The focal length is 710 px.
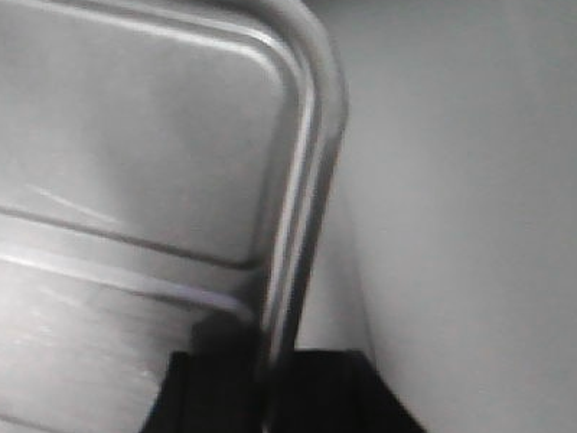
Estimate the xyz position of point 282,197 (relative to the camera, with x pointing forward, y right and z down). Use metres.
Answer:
(0.114, -0.001, -0.003)

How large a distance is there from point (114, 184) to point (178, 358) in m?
0.032

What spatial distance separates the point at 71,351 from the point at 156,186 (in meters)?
0.038

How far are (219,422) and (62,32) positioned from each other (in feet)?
0.211

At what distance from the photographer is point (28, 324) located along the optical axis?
0.429 ft

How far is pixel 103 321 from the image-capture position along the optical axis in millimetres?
129

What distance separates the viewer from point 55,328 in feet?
0.428

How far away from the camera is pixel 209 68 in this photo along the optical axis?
0.109 metres

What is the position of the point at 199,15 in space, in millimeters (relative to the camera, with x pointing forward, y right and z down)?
(106, -13, -30)

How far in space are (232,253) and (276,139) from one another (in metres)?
0.021

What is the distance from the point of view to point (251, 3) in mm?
102

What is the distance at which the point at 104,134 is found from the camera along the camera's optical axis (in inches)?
4.57

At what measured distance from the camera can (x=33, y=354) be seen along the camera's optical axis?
13.3 cm

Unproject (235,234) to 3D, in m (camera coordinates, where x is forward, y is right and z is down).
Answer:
(0.118, -0.009, 0.003)

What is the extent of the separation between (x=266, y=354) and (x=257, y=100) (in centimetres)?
3.9

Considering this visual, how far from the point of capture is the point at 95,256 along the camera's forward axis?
12.6 centimetres

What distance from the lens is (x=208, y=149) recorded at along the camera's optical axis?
114mm
